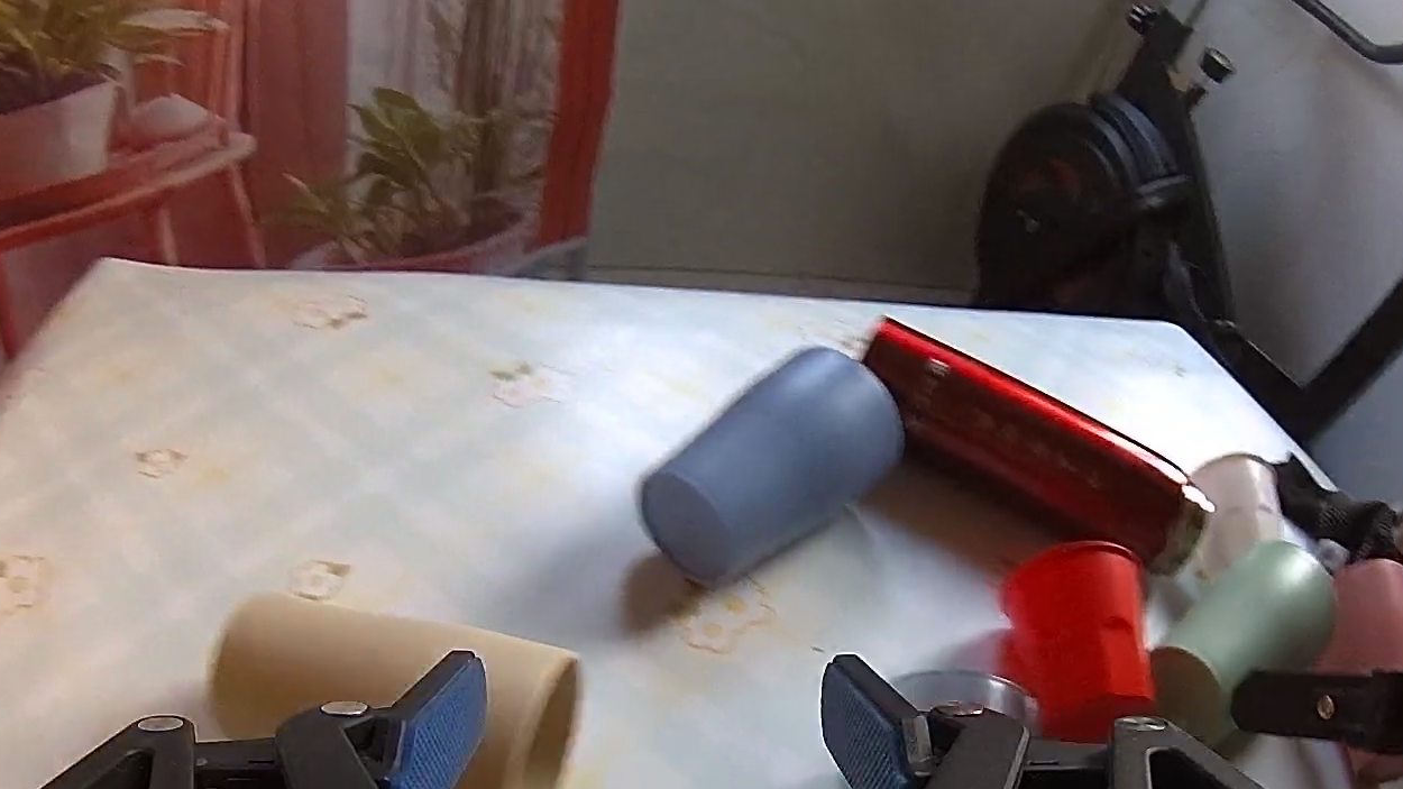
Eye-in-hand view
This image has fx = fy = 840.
is the blue cup at (812, 434) left or right of the beige cup at (287, 657) in this picture? -> Right.
In terms of the image's left and right, which way does the green cup at (1267, 612) go to reach the blue cup at (812, 434)? -> Left.
Across the image, toward the blue cup at (812, 434), which way does the red cup at (1073, 606) need to go? Left or right? -> Left.
